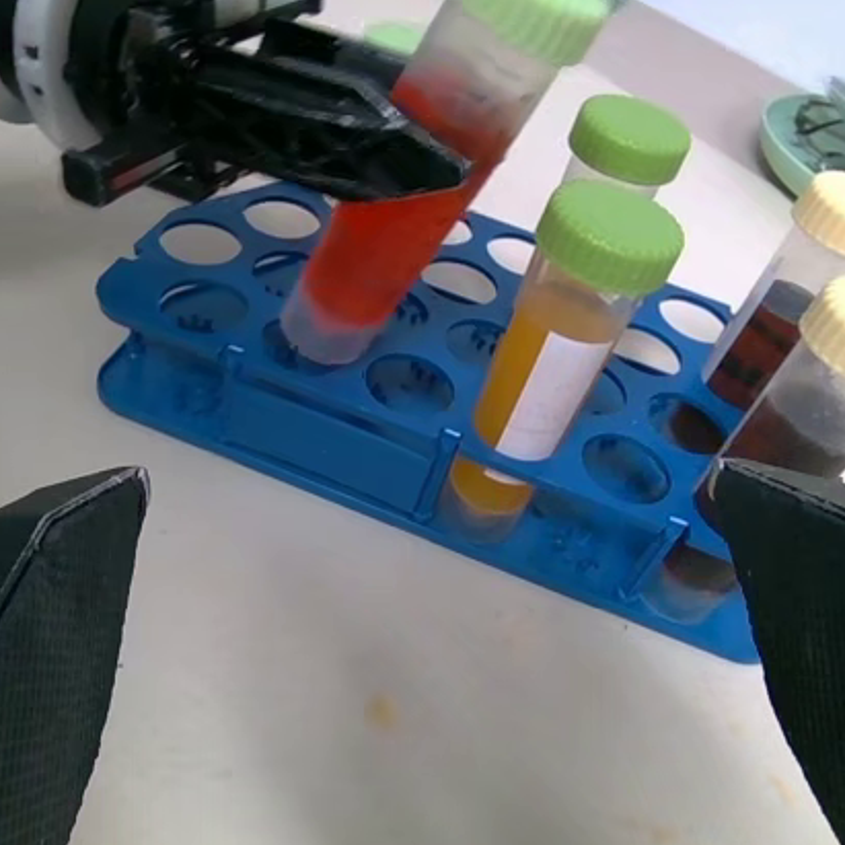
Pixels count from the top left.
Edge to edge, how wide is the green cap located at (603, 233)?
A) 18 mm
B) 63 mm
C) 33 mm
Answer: C)
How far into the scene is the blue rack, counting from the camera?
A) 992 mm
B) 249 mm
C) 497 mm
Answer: B)
